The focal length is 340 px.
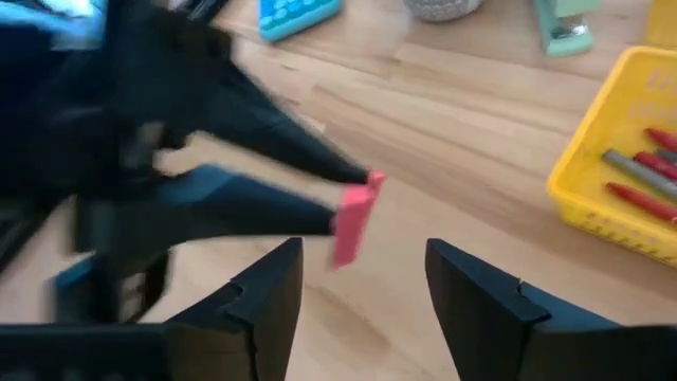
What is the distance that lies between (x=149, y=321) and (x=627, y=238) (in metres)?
0.386

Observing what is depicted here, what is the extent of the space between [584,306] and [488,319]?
188 millimetres

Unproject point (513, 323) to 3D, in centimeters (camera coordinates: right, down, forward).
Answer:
(3.3, 2.4, 6.4)

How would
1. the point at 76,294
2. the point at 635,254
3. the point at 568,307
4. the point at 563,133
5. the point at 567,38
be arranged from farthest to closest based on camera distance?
1. the point at 567,38
2. the point at 563,133
3. the point at 635,254
4. the point at 76,294
5. the point at 568,307

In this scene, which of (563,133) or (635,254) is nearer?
(635,254)

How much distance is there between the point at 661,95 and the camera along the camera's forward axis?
220mm

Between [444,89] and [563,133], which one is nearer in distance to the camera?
[563,133]

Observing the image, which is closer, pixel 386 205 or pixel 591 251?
pixel 591 251

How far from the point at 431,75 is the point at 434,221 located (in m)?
0.149

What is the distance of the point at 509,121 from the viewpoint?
281 mm

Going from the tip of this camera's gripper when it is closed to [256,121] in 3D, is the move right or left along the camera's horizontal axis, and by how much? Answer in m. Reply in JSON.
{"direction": "left", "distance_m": 0.036}

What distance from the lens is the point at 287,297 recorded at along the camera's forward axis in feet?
0.274

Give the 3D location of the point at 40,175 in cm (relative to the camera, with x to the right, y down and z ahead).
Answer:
(-9.1, -0.6, 10.5)

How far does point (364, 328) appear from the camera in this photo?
25.3 centimetres

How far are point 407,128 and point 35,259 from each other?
0.490 meters

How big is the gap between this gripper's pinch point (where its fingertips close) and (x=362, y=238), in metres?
0.176

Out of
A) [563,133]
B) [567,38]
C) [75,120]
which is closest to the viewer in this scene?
[75,120]

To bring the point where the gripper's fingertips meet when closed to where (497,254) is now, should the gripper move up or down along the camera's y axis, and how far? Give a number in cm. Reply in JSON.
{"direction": "down", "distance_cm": 2.4}

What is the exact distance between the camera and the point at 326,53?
39.9 centimetres

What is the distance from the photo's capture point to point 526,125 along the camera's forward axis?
0.898 feet

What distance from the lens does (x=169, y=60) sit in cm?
9.9

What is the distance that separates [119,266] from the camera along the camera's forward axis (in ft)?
0.377

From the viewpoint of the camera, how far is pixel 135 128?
0.384ft

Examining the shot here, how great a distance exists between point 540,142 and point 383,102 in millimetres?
142

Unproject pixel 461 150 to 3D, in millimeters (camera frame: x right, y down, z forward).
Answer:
(103, -35, 285)

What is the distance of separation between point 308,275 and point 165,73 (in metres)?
0.216

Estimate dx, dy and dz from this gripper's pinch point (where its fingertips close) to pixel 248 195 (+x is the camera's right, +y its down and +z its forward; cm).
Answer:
(-4.2, -1.8, 1.1)
